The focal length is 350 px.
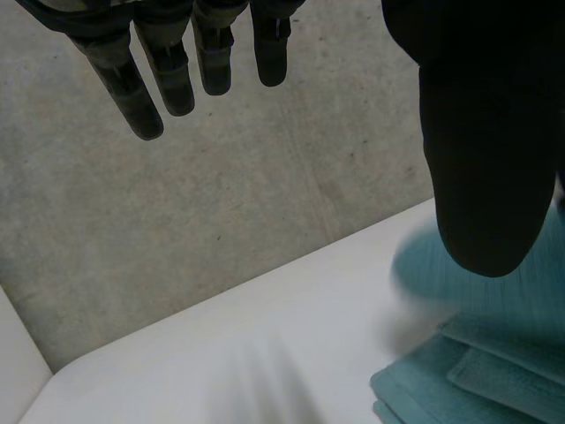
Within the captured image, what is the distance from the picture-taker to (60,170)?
1.902 ft

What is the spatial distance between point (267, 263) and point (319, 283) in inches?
6.30

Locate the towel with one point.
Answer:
(477, 381)

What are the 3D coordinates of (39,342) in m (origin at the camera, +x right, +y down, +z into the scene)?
(-0.428, 0.223, 0.602)

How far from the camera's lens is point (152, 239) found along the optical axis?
629mm

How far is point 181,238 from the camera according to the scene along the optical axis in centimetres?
64.1

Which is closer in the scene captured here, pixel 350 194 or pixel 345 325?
pixel 345 325

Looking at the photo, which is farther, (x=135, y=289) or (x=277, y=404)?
(x=135, y=289)

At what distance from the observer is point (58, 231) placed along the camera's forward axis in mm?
590

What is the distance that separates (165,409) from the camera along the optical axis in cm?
38.4

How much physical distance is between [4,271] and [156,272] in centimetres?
24.3

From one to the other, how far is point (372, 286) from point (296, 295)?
0.124 m

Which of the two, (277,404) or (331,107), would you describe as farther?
(331,107)

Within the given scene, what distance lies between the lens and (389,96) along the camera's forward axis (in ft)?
2.302

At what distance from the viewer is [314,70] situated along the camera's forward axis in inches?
25.97

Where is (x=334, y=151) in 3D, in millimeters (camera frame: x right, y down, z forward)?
(101, -126, 689)

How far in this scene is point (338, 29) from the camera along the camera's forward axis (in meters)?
0.661

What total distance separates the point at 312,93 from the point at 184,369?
52.0 cm
